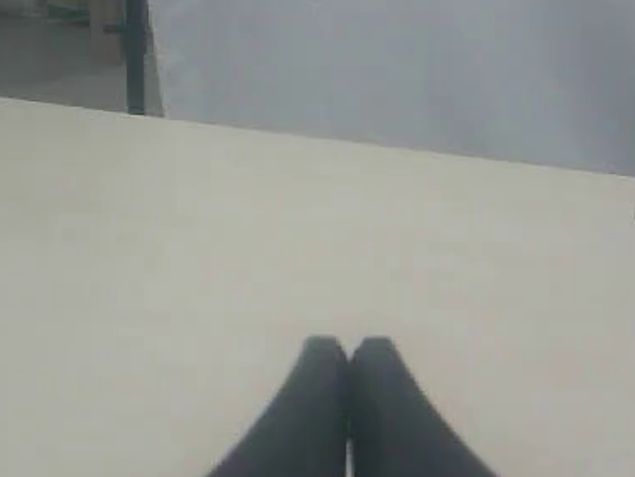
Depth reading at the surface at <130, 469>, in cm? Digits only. 38.1
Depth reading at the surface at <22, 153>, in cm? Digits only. 65.7
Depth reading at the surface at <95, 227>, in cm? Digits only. 56.6
